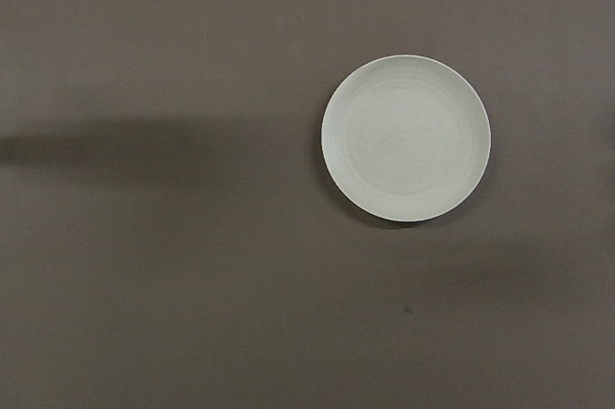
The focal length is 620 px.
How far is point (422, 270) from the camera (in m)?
0.842
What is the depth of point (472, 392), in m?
0.819
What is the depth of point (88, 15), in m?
0.882
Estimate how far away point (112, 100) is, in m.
0.872
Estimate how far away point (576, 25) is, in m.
0.880
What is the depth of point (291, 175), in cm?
85.2
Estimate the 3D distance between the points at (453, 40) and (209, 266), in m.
0.461
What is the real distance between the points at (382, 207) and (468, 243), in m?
0.129
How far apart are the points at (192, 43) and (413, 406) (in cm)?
57.5
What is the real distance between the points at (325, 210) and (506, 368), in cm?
31.6
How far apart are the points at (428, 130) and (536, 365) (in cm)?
34.1
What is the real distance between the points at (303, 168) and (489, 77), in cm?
29.0
